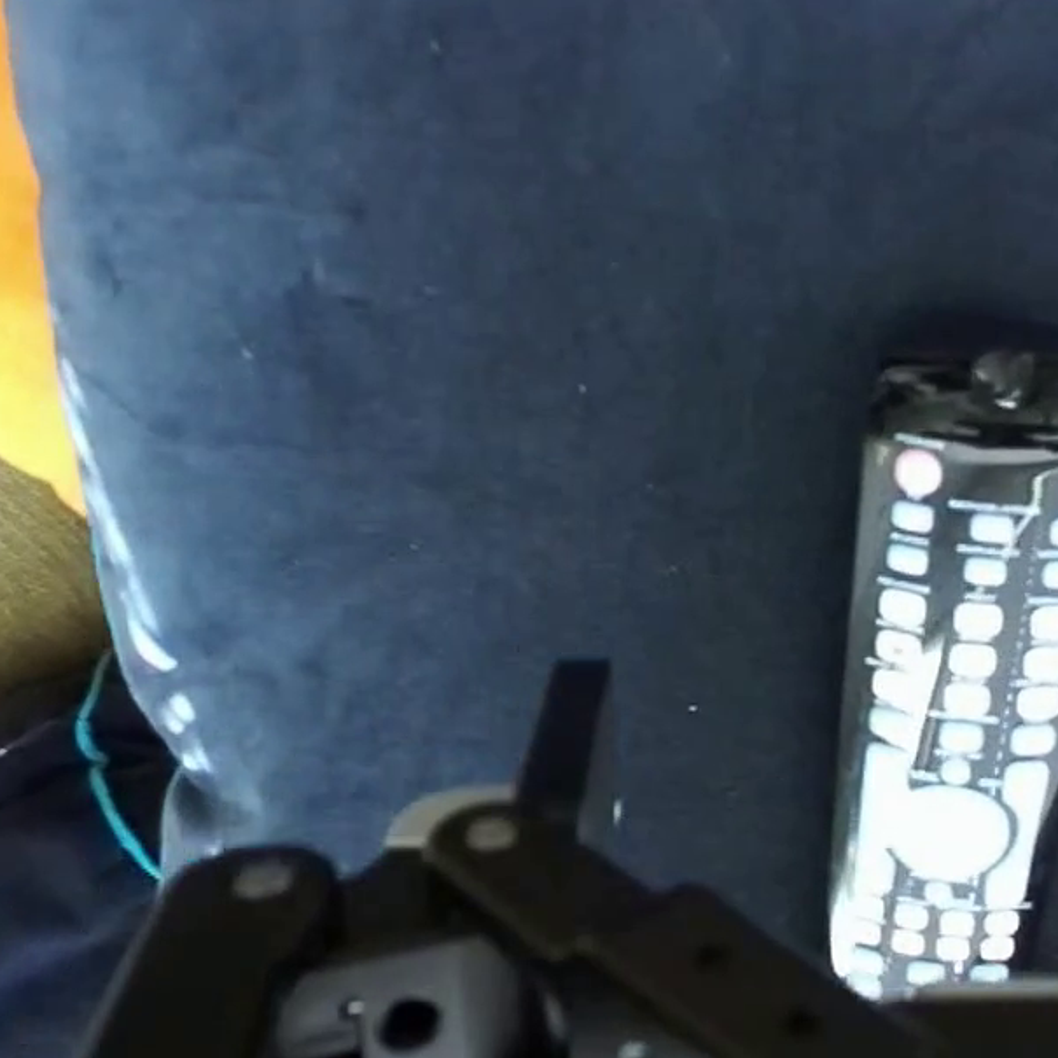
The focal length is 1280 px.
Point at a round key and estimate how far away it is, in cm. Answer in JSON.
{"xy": [953, 833], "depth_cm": 27.0}
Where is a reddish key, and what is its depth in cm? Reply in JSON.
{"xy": [917, 473], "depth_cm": 22.9}
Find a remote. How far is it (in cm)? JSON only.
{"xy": [978, 684], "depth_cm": 24.8}
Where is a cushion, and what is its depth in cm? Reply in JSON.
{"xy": [576, 284], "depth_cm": 24.6}
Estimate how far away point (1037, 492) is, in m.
0.227
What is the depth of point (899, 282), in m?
0.249
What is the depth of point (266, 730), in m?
0.295
